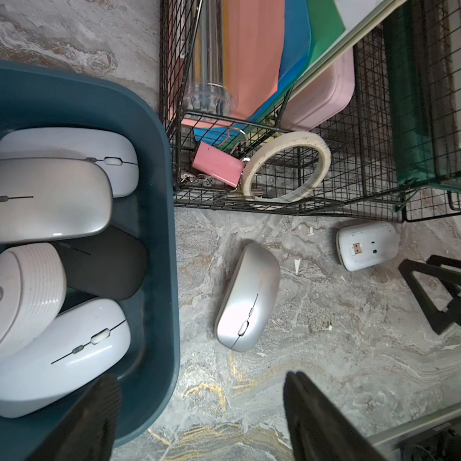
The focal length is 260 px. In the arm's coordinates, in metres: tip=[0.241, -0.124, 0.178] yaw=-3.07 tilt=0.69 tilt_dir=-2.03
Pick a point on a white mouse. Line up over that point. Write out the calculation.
White mouse: at (66, 143)
Where the gripper would land: (134, 311)
Offset right in the picture ≈ -0.063 m
Offset up in the picture ≈ 0.135 m
Picture right, in the arm's axes = (cos(yaw), sin(yaw)) = (cos(-3.07), sin(-3.07)) = (-0.997, -0.072)
Picture up, in the arm's axes = (-sin(yaw), cos(yaw)) = (0.072, -0.997)
Move = offset right × picture right + offset up × picture up = -0.063 × (-0.997, -0.072) + 0.135 × (0.072, -0.997) = (0.073, -0.130) m
Goal = tip + move = (0.241, -0.124) + (0.073, -0.130) = (0.314, -0.254) m
Distance to move = √(0.073² + (-0.130)²) = 0.149 m
Lined up before moving (within 0.02 m)? 0.149 ≥ 0.02, so no
